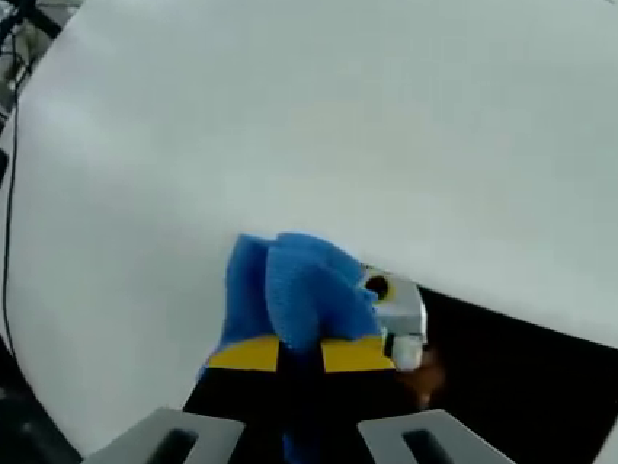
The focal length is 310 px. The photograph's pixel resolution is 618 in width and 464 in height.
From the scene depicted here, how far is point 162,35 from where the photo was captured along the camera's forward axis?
212 mm

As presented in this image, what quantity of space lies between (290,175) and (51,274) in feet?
0.714

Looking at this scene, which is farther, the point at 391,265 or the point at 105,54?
the point at 105,54

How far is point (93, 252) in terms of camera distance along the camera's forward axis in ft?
0.590

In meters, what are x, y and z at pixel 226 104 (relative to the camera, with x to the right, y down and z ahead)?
(-0.052, -0.080, 0.176)

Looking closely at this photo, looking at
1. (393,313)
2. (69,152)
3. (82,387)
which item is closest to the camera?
(393,313)

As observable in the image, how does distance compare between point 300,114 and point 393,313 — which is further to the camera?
point 300,114

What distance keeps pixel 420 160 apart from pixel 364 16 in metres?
0.113

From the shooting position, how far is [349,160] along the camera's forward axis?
6.00 inches

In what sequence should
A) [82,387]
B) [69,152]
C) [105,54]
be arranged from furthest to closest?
[105,54] > [69,152] > [82,387]

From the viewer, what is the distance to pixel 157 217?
0.172 m

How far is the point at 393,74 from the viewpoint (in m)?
0.156

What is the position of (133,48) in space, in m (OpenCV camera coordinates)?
(-0.168, -0.173, 0.220)

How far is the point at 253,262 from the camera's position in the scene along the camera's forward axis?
11.9 centimetres

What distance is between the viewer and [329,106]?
160mm

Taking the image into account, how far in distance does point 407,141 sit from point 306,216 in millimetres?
65

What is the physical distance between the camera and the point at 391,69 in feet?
0.515

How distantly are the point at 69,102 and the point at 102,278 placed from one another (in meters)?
0.213

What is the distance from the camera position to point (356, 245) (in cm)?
14.4

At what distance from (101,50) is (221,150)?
24.4 cm

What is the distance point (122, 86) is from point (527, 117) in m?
0.304

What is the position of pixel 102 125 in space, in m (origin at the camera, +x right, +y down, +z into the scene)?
(-0.174, -0.086, 0.204)

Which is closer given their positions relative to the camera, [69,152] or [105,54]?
[69,152]
